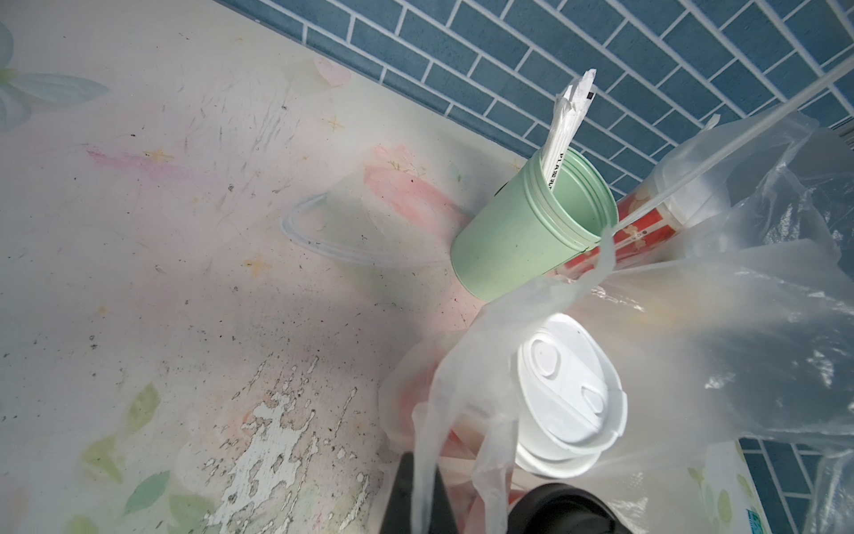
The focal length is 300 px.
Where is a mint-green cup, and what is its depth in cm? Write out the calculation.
Pixel: (535, 227)
Edges: (496, 195), (565, 261)
Apparent size = √((565 - 496)² + (261 - 195)²) = 95 px
True size ≈ 9.4 cm
Depth = focal length · true size / apparent size = 300 · 9.4 / 95 = 29.7 cm
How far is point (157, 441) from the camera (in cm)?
21.5
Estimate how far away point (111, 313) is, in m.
0.23
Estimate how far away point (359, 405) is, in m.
0.28
